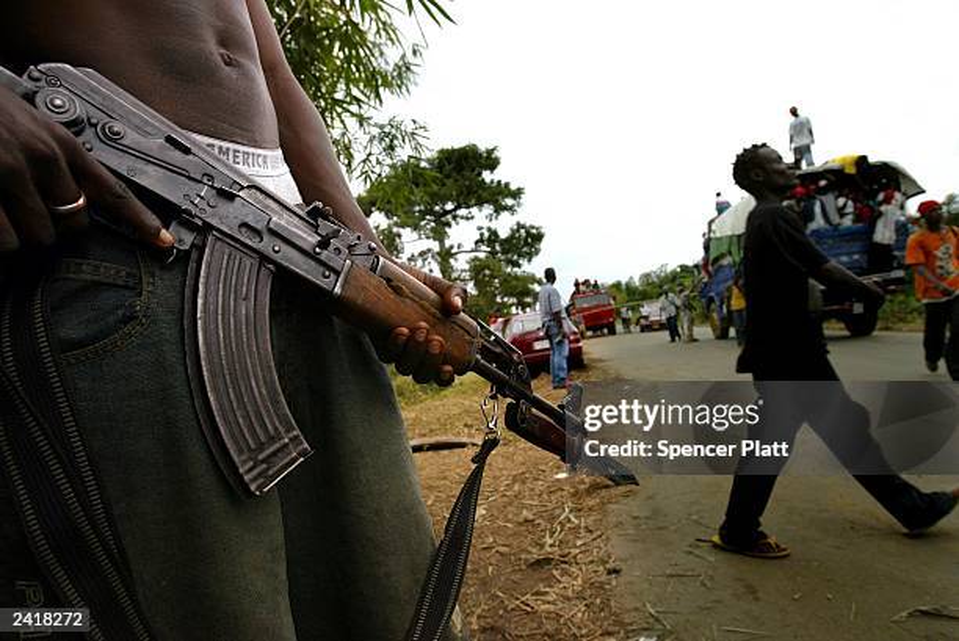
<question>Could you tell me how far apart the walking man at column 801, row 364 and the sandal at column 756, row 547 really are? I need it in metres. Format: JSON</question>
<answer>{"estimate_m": 0.76}</answer>
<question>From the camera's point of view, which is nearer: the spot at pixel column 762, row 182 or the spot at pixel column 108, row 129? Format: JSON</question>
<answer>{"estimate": "spot at pixel column 108, row 129"}</answer>
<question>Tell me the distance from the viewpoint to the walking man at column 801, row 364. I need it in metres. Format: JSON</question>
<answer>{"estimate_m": 2.97}</answer>
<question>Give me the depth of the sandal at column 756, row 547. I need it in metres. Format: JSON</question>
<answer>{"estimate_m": 2.90}</answer>
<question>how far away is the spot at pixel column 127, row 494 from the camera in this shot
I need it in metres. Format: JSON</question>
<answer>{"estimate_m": 1.16}</answer>
